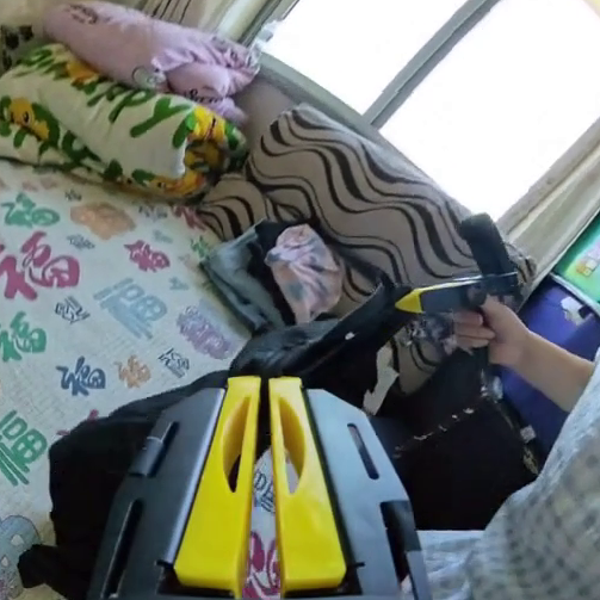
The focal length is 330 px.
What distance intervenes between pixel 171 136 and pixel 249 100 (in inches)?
18.64

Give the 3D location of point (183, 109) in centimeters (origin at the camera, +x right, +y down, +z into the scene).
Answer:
(-30.1, -53.6, 82.0)

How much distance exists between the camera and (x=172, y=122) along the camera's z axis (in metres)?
0.80

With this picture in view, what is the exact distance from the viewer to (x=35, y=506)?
285 mm

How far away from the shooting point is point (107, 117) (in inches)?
30.84

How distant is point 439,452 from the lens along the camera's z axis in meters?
0.74

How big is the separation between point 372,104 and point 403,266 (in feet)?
2.47

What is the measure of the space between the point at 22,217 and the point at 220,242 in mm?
583

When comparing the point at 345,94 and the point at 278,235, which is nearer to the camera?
the point at 278,235

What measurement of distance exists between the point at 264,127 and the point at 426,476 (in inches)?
48.19

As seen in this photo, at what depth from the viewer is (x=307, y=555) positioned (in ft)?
0.18

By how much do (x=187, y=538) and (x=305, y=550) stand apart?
2.6 cm

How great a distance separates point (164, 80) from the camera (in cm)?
84.2

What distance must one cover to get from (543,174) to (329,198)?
88.7cm

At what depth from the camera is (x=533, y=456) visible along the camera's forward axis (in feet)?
2.14

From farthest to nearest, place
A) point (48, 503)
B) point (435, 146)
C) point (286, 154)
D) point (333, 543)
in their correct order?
point (435, 146) → point (286, 154) → point (48, 503) → point (333, 543)

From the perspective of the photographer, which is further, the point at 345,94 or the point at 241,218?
the point at 345,94

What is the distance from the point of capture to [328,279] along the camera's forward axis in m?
0.92

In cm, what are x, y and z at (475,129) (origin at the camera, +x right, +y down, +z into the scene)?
(69.6, -70.2, 117.3)

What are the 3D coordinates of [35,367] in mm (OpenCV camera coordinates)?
(-418, 89, 417)

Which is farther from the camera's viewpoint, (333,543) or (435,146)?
(435,146)

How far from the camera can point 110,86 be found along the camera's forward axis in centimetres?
80.6

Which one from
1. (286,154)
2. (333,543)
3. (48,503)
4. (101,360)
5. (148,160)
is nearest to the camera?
(333,543)
